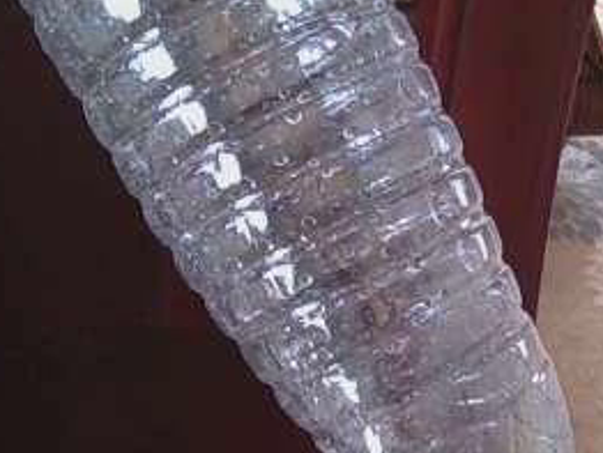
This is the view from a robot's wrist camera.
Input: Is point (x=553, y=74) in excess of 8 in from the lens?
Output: yep
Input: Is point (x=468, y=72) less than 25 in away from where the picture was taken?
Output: yep
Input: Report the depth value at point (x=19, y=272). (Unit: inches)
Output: Estimated at 31.2 in.
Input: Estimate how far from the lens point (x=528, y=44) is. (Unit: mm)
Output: The depth is 373 mm.
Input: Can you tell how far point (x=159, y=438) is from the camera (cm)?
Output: Looks like 72.7 cm.
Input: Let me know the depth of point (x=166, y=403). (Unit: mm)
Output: Roughly 761 mm.
